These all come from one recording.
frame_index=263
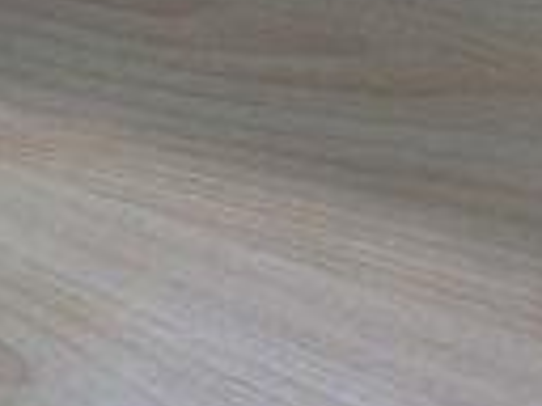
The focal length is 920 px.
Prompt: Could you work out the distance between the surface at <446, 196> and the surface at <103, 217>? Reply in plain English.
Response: The distance is about 7.8 cm.

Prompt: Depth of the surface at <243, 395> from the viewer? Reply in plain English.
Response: Somewhere near 16.8 cm.

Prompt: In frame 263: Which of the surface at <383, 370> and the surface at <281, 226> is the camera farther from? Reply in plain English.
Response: the surface at <281, 226>

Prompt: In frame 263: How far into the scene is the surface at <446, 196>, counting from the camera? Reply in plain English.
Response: I'd estimate 21.0 cm.

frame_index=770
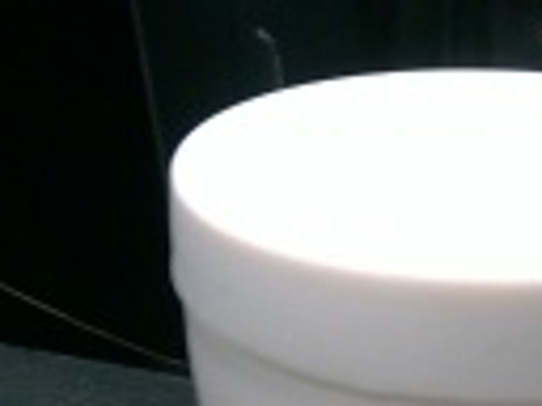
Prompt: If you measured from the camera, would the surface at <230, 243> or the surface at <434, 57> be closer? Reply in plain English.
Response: The surface at <230, 243> is in front.

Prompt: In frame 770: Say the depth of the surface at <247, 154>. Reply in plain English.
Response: Roughly 8.4 cm from the viewpoint.

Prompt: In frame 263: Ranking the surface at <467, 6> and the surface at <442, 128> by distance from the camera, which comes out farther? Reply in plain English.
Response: the surface at <467, 6>

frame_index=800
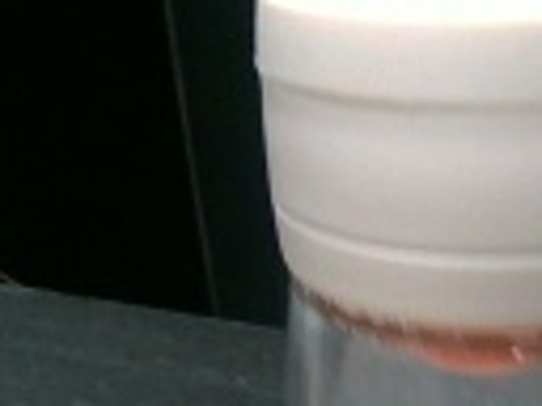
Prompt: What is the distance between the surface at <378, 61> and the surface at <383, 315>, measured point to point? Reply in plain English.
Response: Around 3.0 cm.

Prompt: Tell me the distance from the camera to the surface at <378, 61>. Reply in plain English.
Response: Roughly 9.8 cm from the viewpoint.

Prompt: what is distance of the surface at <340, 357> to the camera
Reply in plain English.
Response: Its depth is about 11.6 cm.

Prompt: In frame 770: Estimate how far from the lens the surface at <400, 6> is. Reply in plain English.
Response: Somewhere near 226.2 cm.

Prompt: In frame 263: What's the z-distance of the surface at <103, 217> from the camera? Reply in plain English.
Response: Depth: 21.2 cm.

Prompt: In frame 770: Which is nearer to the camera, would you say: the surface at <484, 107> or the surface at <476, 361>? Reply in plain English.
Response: The surface at <476, 361> is the nearer one.

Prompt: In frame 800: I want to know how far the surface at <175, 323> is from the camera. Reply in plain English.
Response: Around 35.1 cm.

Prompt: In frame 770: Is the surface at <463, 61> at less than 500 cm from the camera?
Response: yep

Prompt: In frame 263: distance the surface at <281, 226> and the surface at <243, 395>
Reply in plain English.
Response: Straight line: 4.9 cm.

